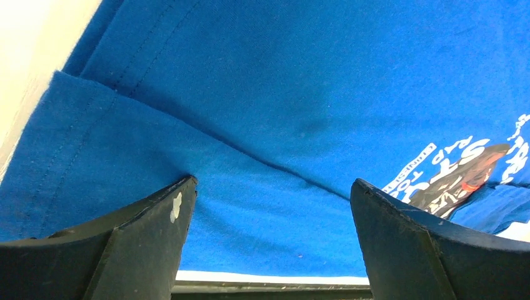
Input: How far would the fingers have to move in a straight line to touch the blue cloth at pixel (279, 98)? [inches] A rough figure will do.
Output: approx. 2 inches
